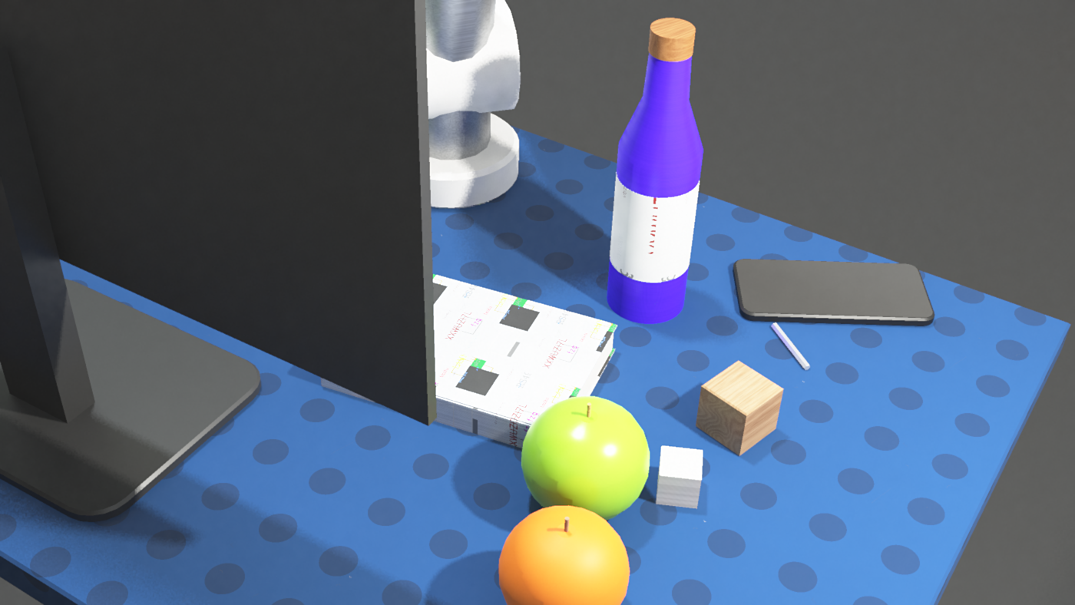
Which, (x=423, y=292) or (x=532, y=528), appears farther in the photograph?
(x=532, y=528)

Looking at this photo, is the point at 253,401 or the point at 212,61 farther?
the point at 253,401

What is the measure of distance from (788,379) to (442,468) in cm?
26.3

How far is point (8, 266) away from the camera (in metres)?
0.806

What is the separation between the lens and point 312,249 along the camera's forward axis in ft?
2.246

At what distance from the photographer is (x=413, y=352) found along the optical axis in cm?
68.6

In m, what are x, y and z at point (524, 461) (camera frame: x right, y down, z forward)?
(-0.008, 0.099, 0.814)

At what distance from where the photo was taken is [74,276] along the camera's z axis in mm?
1018

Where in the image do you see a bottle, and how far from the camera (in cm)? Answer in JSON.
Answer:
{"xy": [656, 185], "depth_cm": 91.5}

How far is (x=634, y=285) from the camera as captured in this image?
97.3 cm

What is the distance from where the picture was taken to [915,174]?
2.453 metres

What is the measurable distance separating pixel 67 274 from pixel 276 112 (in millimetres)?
453

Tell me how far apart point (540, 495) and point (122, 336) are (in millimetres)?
347

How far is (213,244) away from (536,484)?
0.243 m

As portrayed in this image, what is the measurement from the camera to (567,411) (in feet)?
2.656

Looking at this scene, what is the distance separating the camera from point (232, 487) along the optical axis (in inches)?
33.48

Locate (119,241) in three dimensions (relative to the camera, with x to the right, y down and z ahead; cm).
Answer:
(-24.8, -3.6, 77.5)

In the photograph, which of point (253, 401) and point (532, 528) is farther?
point (253, 401)
